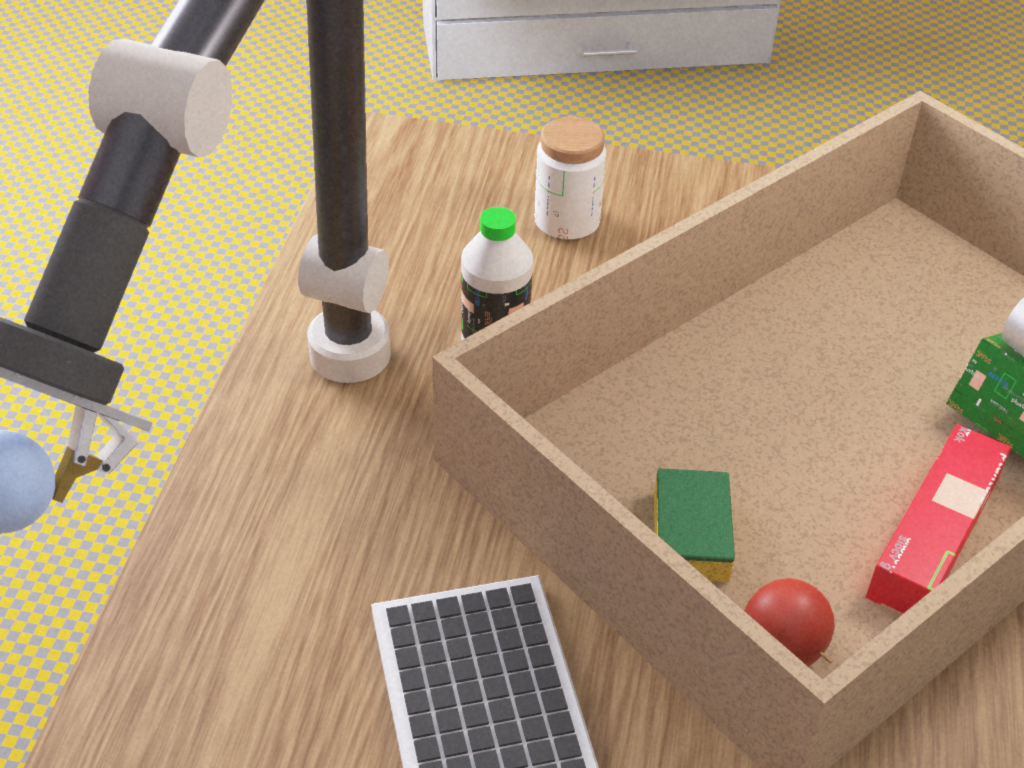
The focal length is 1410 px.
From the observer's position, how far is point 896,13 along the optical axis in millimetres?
2985

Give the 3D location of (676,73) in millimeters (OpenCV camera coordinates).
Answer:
(326, -616, 2800)

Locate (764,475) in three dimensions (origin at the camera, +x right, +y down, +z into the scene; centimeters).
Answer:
(21.0, 7.6, 117.2)

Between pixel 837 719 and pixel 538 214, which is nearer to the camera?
pixel 837 719

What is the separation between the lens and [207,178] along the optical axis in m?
2.520

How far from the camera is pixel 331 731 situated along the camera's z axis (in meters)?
0.995

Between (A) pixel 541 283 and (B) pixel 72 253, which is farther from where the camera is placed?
(A) pixel 541 283

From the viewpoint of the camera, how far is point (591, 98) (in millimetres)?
2730

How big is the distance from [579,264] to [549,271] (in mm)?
31

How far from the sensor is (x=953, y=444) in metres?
1.145

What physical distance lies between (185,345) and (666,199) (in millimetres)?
1032

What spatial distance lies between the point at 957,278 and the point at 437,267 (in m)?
0.500

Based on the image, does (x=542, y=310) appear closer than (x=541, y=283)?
Yes

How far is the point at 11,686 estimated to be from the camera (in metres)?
1.769

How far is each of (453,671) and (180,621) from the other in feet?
0.700

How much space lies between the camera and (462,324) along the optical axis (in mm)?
1258

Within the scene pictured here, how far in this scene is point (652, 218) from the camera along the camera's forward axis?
141.7cm
